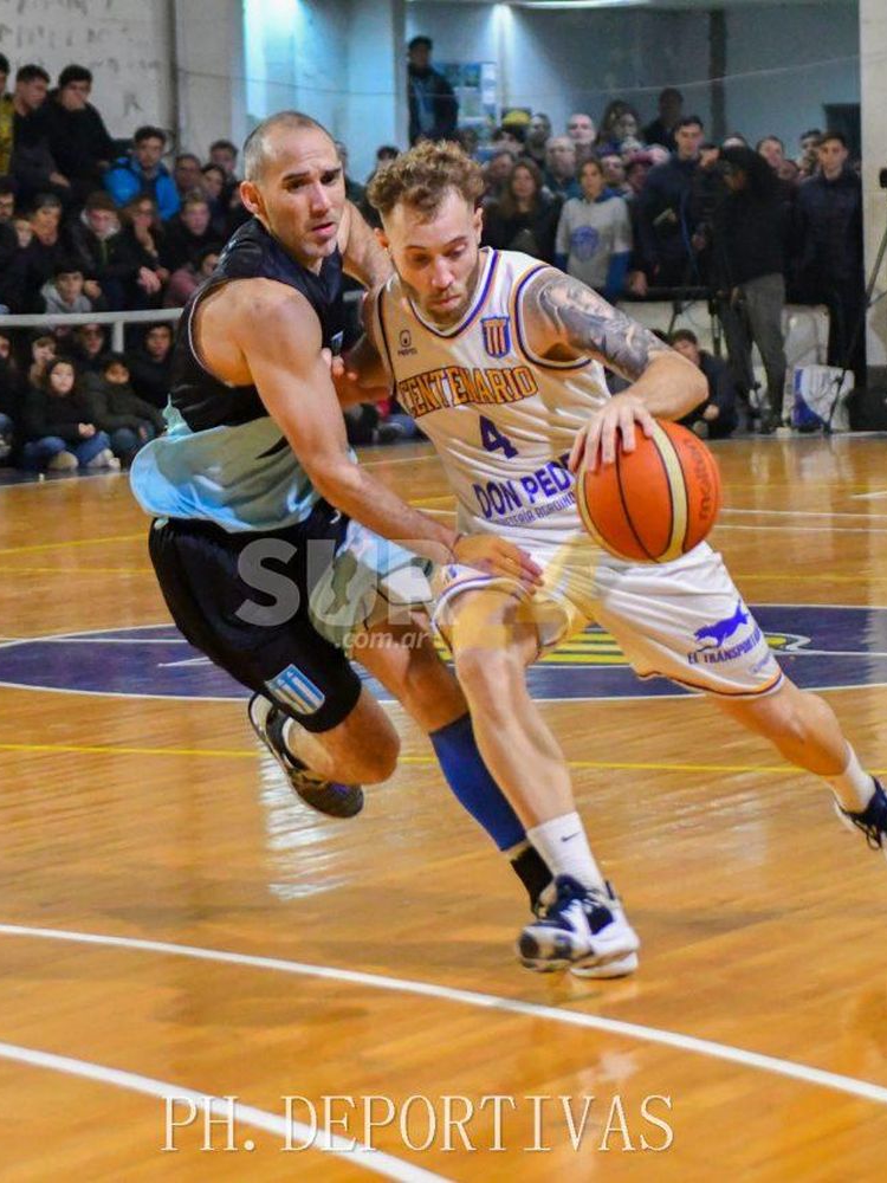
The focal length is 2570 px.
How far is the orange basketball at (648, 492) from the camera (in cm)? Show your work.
Edge pixels: (575, 492), (721, 492)
Physical span ~ 27.3 cm
Span in the image = 721 - 575 = 146 px
Depth = focal length * physical span / span in the image = 2570 * 27.3 / 146 = 480.6 cm
